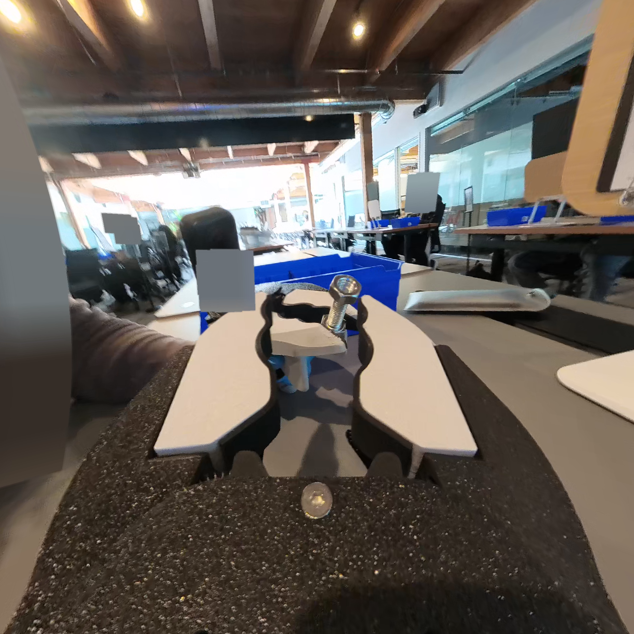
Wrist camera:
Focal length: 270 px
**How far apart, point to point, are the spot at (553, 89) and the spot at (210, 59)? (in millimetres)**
4353

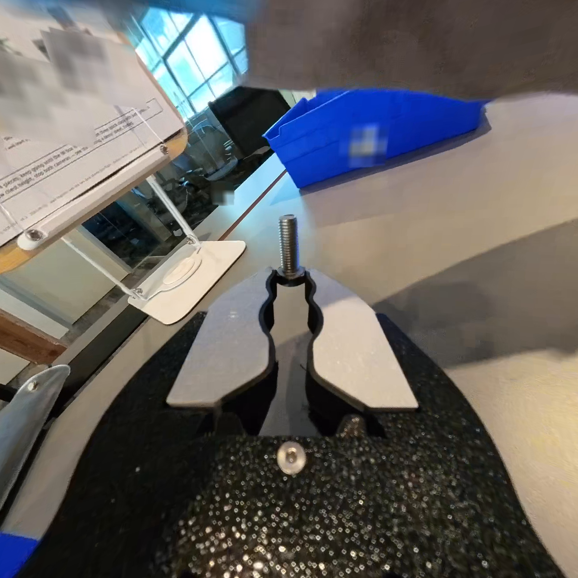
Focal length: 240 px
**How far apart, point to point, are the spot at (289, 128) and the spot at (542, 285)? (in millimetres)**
353

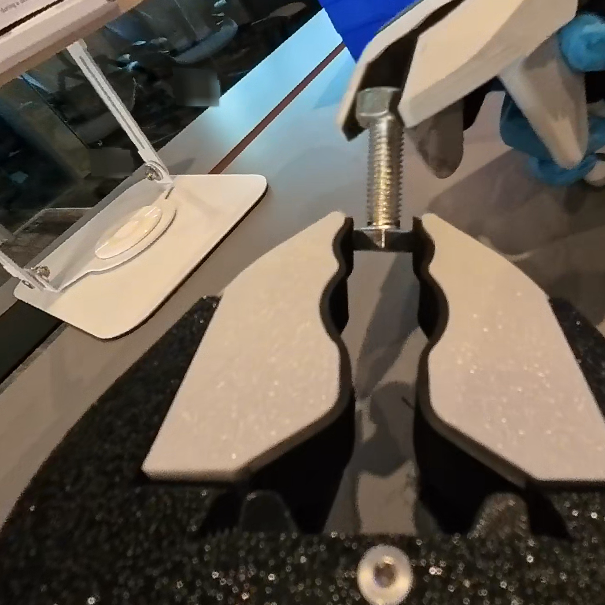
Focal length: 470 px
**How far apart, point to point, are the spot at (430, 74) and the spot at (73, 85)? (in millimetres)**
3504

